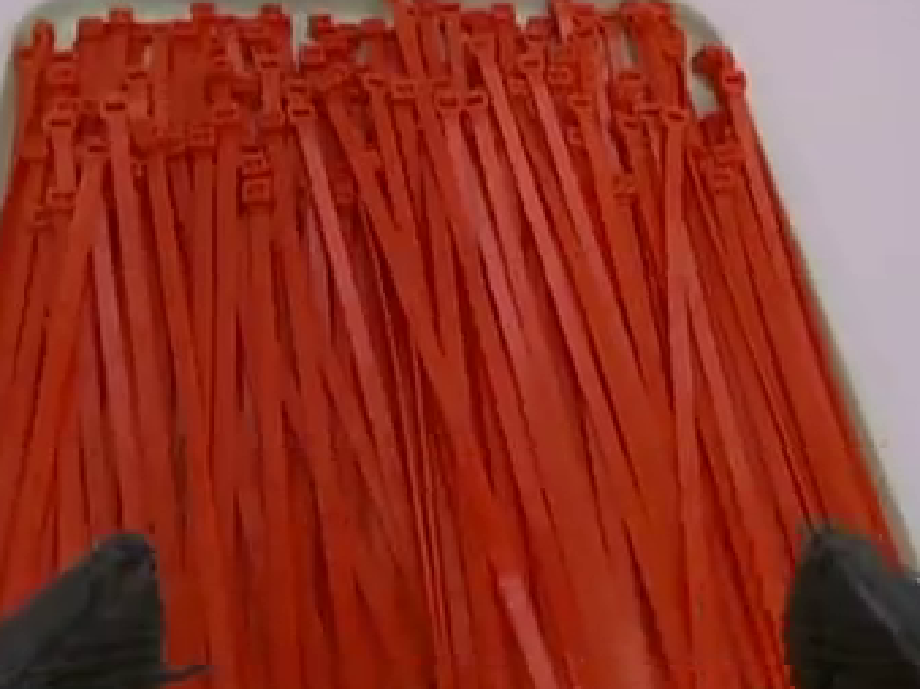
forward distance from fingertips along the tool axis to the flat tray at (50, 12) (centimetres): 30.1
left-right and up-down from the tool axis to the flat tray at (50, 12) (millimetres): 152 left and 35 down
